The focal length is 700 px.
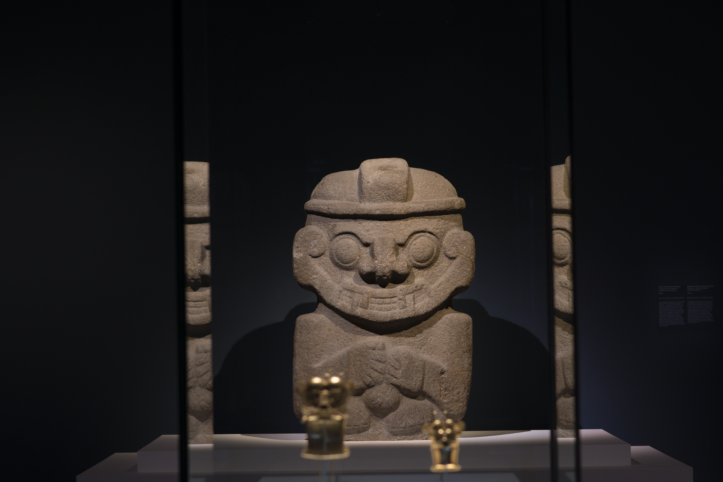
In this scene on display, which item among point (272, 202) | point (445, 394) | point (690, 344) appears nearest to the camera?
point (272, 202)

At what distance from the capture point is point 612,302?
4012 mm

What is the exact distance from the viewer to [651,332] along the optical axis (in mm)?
3969

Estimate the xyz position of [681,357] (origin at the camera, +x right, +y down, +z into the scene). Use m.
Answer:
(1.80, 0.66, 3.95)

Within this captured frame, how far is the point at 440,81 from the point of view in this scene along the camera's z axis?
2645mm

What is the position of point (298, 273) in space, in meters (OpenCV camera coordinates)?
(-0.29, 0.15, 3.26)

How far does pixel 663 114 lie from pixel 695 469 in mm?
1996

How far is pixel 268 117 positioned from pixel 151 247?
187 cm

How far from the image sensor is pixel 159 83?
406cm

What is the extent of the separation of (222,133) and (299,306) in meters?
1.24

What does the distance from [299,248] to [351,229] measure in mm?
261

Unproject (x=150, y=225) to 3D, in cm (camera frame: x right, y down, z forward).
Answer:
(-122, -9, 406)

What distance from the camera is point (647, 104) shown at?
3963 mm

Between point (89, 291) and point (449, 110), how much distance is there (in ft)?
8.11

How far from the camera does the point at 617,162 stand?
3.99 metres

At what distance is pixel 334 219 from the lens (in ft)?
10.7

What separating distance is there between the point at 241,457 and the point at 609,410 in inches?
102

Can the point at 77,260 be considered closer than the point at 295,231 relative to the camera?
No

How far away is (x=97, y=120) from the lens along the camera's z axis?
159 inches

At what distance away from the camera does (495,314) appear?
2924 mm

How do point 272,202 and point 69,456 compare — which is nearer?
point 272,202

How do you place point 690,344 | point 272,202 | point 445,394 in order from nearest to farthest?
point 272,202
point 445,394
point 690,344
